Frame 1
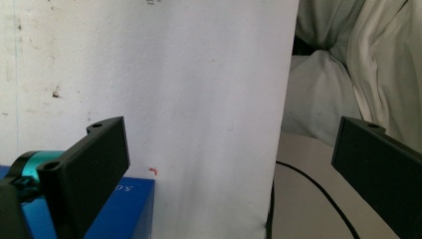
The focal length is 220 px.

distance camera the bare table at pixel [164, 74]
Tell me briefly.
Roughly 24.0 centimetres.
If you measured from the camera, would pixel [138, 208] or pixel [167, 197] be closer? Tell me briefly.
Pixel [138, 208] is nearer the lens.
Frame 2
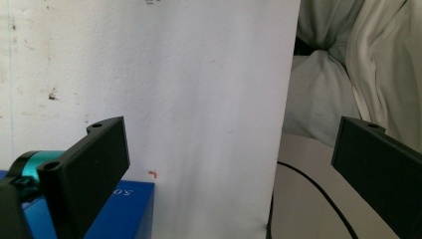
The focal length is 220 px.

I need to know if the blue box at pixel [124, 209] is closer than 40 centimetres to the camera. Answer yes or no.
yes
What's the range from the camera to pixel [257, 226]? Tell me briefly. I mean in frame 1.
It's 27.4 centimetres away.
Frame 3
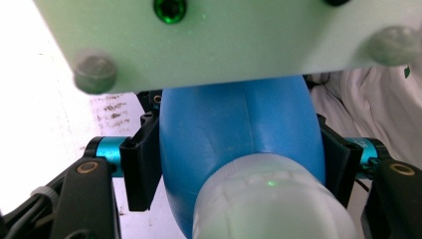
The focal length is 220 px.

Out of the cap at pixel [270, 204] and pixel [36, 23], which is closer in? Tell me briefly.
The cap at pixel [270, 204] is closest.
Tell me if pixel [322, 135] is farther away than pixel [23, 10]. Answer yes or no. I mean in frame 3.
no
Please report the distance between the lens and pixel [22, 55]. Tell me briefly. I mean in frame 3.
I'd estimate 26.2 centimetres.
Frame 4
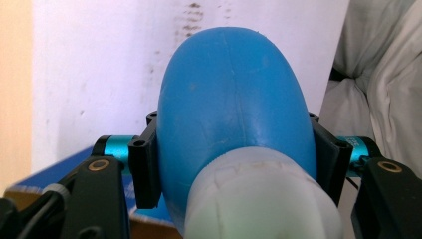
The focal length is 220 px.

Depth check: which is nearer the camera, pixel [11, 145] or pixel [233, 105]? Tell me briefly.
Pixel [233, 105] sits closer.
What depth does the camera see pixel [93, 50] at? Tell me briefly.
Looks like 36.2 centimetres.
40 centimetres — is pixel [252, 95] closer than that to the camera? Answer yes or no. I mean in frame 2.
yes
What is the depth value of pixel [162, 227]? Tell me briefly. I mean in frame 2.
About 26.0 centimetres.
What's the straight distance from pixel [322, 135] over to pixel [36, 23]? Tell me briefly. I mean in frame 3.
33.2 centimetres
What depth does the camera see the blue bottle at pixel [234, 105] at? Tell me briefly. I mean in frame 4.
Maybe 7.8 centimetres.
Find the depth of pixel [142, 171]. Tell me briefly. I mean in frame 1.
25.3 centimetres or so.
